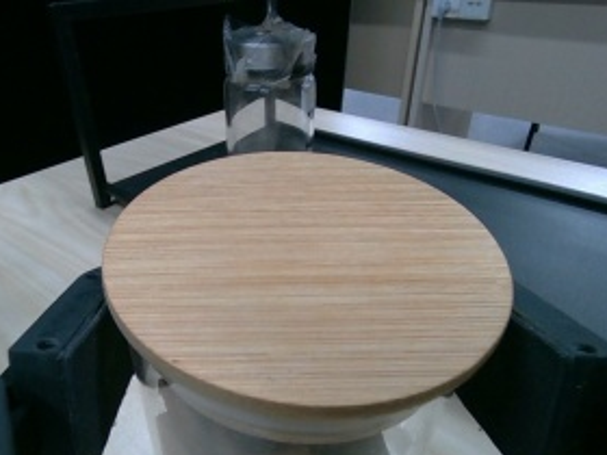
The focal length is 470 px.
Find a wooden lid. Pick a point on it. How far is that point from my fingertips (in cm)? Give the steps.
Where the fingertips would meet: pixel (281, 288), depth ≈ 11.2 cm
Wooden lid: pixel (311, 287), depth ≈ 6.2 cm
Forward = object depth − fingertip depth = 6.2 − 11.2 = -5.0 cm
Right of the fingertips ≈ 0.0 cm
Down from the fingertips ≈ -0.3 cm
Distance = √(forward² + right² + down²) = √((-5.0)² + 0.0² + (-0.3)²) = 5.0 cm
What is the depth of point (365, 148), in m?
0.406
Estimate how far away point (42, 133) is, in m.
0.848
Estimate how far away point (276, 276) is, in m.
0.063
